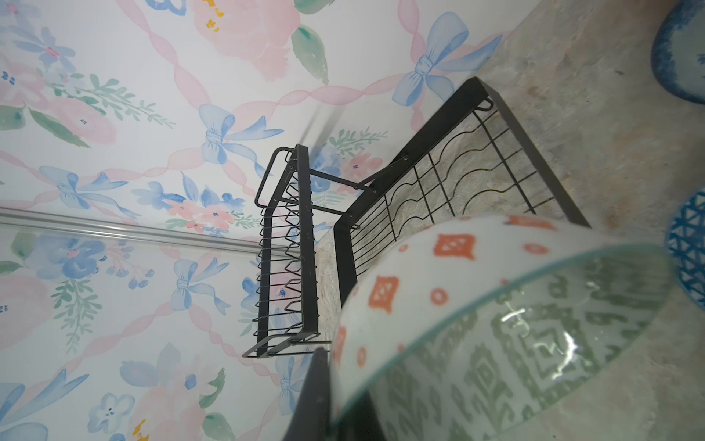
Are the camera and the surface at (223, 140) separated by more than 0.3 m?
Yep
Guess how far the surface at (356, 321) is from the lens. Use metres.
0.072 m
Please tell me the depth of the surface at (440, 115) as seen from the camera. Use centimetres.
38.1 cm
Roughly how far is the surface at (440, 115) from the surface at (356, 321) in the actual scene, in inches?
15.4 in
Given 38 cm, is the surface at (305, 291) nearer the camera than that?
Yep
